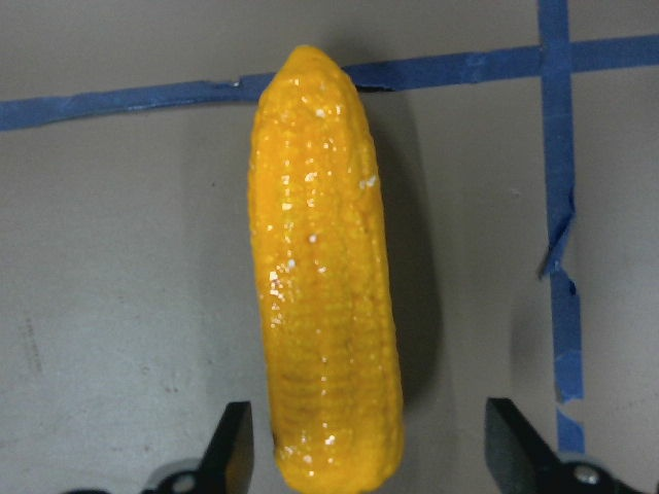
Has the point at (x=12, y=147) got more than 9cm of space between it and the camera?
Yes
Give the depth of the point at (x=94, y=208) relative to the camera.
16.7cm
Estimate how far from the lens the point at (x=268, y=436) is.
17.7cm
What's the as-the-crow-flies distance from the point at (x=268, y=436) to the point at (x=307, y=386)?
5.8cm
